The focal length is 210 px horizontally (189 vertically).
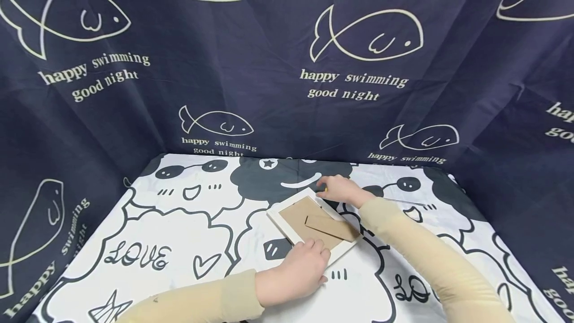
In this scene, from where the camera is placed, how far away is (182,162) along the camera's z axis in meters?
0.69

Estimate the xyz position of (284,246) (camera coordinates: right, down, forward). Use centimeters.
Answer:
(0.6, 22.3, 49.8)

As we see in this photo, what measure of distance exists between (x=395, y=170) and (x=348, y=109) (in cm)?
30.6

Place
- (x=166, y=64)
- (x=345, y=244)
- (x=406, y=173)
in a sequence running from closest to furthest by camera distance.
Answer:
(x=345, y=244) → (x=166, y=64) → (x=406, y=173)

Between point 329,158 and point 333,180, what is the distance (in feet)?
0.74

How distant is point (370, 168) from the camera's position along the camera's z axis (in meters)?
0.71

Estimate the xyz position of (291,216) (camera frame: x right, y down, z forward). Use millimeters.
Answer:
(23, 157, 540)

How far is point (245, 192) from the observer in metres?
0.62

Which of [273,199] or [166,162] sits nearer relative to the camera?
[273,199]

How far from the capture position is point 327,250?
0.42 m

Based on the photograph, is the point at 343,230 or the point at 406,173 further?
the point at 406,173

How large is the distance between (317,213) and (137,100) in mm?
622

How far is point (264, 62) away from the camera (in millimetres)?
493

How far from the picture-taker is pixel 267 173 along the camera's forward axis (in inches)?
26.39

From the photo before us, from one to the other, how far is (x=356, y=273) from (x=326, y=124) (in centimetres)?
42.5

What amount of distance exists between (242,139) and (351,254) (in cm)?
47.5

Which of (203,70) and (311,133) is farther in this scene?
(311,133)

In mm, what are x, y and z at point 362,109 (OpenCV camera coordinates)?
(220, -157, 575)

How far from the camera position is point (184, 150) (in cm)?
74.9

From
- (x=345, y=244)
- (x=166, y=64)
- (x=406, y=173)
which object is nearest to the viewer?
(x=345, y=244)

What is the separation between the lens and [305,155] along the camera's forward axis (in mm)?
731

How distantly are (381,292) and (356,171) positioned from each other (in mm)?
372

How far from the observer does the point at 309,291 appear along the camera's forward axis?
35.2 cm
